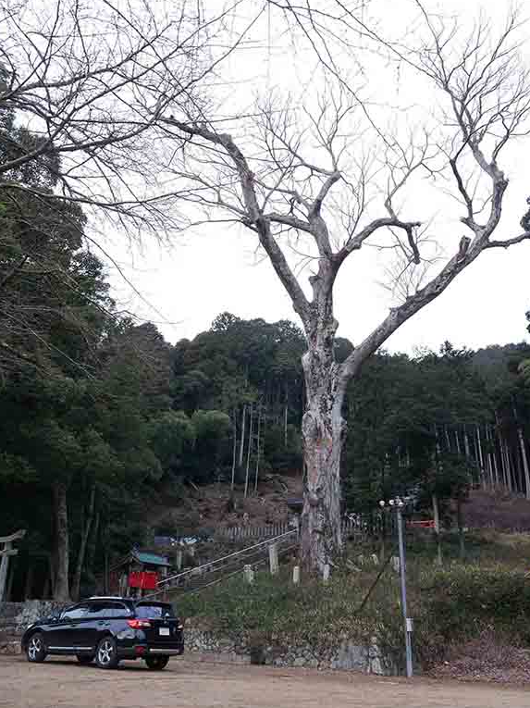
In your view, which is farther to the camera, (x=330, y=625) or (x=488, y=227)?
(x=488, y=227)

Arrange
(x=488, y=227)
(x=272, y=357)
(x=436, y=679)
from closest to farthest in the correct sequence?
(x=436, y=679)
(x=488, y=227)
(x=272, y=357)

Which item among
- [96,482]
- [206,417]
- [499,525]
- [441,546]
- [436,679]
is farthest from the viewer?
[206,417]

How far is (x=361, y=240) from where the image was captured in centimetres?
1856

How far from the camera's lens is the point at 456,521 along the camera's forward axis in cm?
4065

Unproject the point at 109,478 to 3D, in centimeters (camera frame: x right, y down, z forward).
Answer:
(-581, 467, 2524)

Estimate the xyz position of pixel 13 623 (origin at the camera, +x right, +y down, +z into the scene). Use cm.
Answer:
(-741, 793, 1994)

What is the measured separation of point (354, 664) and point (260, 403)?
184ft

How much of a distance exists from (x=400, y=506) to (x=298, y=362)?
59.1 meters

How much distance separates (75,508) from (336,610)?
716 inches

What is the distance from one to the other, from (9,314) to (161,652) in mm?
7963

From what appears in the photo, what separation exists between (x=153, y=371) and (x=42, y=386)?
15.1 meters

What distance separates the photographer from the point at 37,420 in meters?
21.8

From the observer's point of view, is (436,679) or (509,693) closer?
(509,693)

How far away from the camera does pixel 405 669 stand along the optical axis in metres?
11.8

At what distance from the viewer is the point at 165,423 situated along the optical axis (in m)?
43.6

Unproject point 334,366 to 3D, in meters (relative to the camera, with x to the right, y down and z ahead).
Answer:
(1.86, 0.32, 18.02)

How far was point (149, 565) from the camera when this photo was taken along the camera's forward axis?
32003 millimetres

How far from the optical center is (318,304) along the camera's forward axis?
60.1 feet

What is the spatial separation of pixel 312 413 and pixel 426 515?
24.1m

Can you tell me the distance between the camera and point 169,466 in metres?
54.3

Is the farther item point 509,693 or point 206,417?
point 206,417

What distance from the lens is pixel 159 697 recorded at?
7543 millimetres
